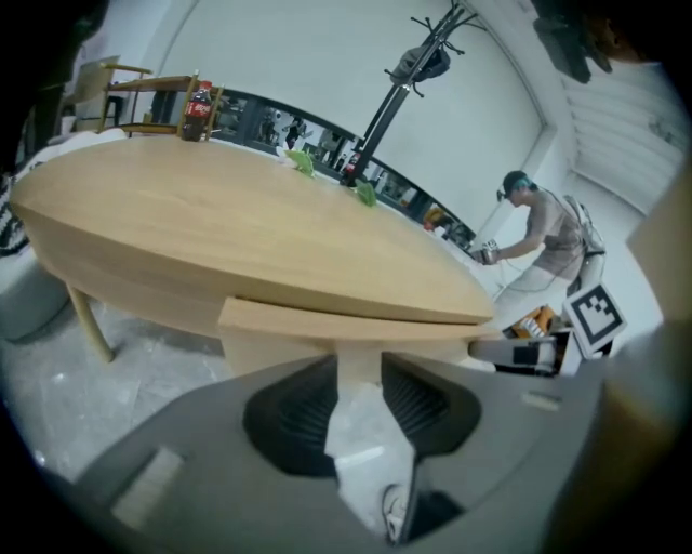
Operator: What distance is the surface at (370, 273) from the camera at, in inches? Round it. Answer in JSON.
Robot: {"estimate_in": 5}
Operator: hey which is further back, the surface at (456, 156) or the surface at (378, 231)
Answer in JSON.
Robot: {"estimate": "surface at (456, 156)"}
Operator: Is the surface at (319, 255) in front of the surface at (430, 193), as seen from the camera? Answer in JSON.
Robot: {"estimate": true}
Operator: Report the point-to-point distance between the surface at (378, 231) and the surface at (430, 193). Report lengths in inches. Round it. Answer in JSON.
Robot: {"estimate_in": 55}
Operator: Depth estimate for the surface at (353, 248), please. Report lengths in inches. Round it. Answer in JSON.
Robot: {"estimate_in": 5}
